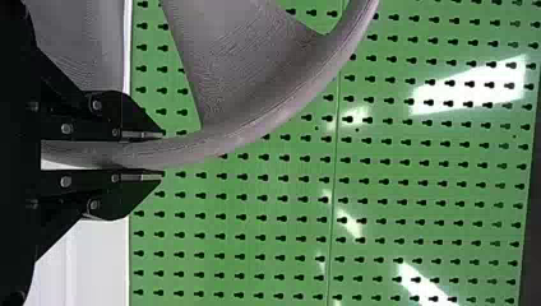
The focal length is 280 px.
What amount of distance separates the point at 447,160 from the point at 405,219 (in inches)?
7.19

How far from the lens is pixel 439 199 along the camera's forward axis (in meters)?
0.687

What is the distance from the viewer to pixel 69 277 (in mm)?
478

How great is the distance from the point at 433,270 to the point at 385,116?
412mm

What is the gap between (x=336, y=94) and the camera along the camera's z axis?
66.8cm

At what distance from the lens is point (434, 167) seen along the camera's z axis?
2.239 ft

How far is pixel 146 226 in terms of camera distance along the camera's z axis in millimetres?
674

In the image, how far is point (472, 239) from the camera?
69.3cm

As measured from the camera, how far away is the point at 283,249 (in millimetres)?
685

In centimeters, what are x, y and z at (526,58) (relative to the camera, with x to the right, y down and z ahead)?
(62.8, -24.1, 67.3)

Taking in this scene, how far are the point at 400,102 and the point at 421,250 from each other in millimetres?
377

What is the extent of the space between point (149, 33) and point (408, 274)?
871mm

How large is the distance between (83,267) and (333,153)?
0.574m

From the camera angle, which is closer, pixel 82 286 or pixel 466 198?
pixel 82 286

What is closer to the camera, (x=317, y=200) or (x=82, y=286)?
(x=82, y=286)

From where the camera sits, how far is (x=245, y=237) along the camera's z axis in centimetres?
68.2

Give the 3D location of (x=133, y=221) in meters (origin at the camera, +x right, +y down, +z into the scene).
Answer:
(-0.340, 0.161, 0.672)

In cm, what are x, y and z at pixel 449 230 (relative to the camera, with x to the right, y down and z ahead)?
(45.1, 18.9, 69.1)

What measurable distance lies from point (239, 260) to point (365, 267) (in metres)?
0.318

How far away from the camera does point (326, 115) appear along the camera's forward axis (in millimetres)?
669
